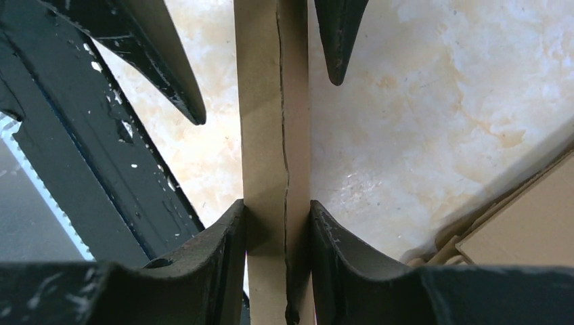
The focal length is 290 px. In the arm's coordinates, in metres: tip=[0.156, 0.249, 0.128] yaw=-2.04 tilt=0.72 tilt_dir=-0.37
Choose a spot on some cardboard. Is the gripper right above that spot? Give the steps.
Cardboard: pixel (269, 20)
Spot straight below the gripper: (279, 204)
Error right in the picture ≈ -0.002 m
Error up in the picture ≈ 0.082 m
Picture right, in the arm's axes = (cos(yaw), sin(yaw)) = (cos(-2.04), sin(-2.04)) = (-0.452, -0.892)
Picture up, in the arm's axes = (-sin(yaw), cos(yaw)) = (0.892, -0.452)
Move = error right × picture right + error up × picture up = -0.002 × (-0.452, -0.892) + 0.082 × (0.892, -0.452) = (0.074, -0.035) m
Goal = tip + move = (0.156, 0.249) + (0.074, -0.035) = (0.230, 0.214) m
Length of the move = √(0.074² + (-0.035)²) = 0.082 m
Lined up (within 0.02 m)? 0.082 ≥ 0.02, so no
